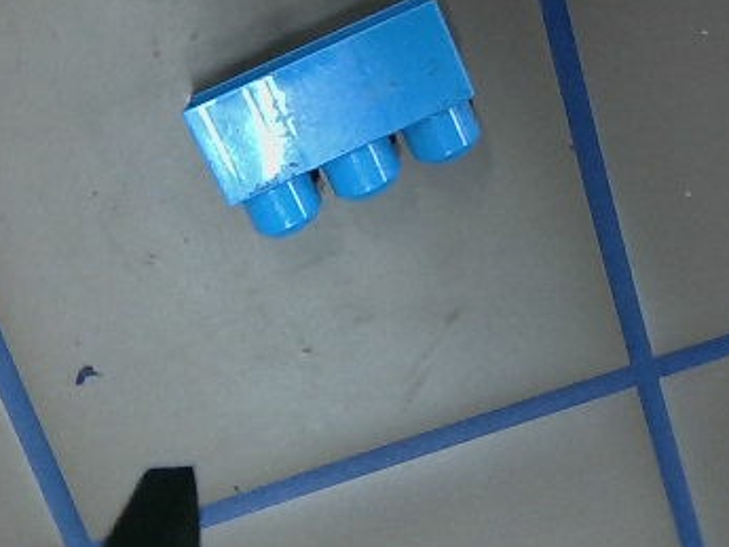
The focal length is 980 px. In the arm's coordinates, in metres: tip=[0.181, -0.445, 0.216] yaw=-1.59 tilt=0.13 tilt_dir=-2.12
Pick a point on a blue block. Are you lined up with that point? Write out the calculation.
Blue block: at (324, 108)
Where the gripper would land: (396, 181)
Gap right in the picture ≈ -0.027 m
Gap up in the picture ≈ 0.034 m
Picture right, in the arm's axes = (cos(yaw), sin(yaw)) = (cos(-1.59), sin(-1.59)) = (-0.019, -1.000)
Picture up, in the arm's axes = (-sin(yaw), cos(yaw)) = (1.000, -0.019)
Move = gap right · picture right + gap up · picture up = -0.027 · (-0.019, -1.000) + 0.034 · (1.000, -0.019) = (0.035, 0.026) m
Goal = tip + move = (0.181, -0.445) + (0.035, 0.026) = (0.216, -0.419) m
Distance to move = √(0.035² + 0.026²) = 0.044 m
Lined up (within 0.02 m)? 0.044 ≥ 0.02, so no
